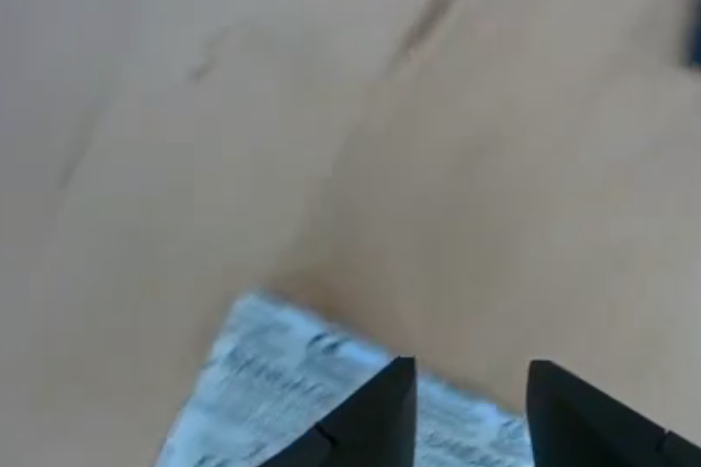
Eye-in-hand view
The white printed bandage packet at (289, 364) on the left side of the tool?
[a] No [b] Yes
[b]

